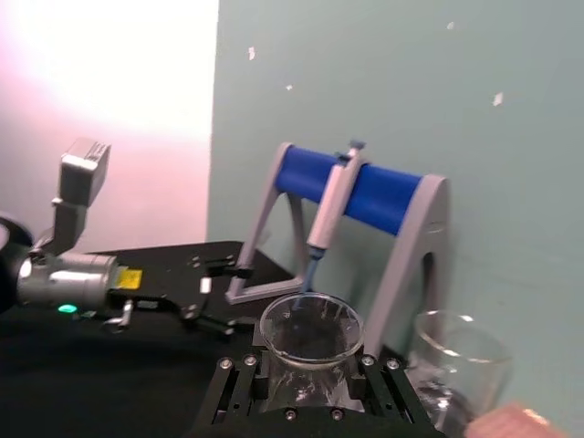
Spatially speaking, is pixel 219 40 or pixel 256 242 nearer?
pixel 256 242

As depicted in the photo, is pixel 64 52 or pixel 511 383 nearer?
pixel 511 383

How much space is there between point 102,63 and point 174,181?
1.136 ft

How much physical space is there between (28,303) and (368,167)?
0.38 meters

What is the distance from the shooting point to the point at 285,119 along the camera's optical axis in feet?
2.43

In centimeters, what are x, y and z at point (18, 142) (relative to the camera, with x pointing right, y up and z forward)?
(-64.7, 18.3, 85.0)

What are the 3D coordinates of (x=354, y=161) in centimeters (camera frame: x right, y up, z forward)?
(7.6, 6.8, 42.6)

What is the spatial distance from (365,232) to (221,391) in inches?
18.18

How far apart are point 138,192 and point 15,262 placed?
72.3cm

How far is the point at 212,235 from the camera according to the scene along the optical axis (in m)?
1.11

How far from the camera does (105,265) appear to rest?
13.81 inches

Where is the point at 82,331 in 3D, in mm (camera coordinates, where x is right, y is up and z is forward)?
(-278, -151, 479)

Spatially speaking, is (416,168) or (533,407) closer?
(533,407)

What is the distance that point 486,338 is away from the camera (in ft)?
1.26

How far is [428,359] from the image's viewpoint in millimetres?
356

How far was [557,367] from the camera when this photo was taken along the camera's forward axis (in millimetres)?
357

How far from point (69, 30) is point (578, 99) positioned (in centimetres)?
98.1

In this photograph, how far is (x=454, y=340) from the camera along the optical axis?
405mm

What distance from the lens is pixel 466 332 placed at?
40.0cm

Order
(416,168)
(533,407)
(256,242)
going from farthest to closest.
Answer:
(256,242) → (416,168) → (533,407)

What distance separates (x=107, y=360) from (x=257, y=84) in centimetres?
64.0

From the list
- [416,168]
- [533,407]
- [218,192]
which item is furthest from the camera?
[218,192]

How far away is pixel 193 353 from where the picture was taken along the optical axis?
18.33 inches
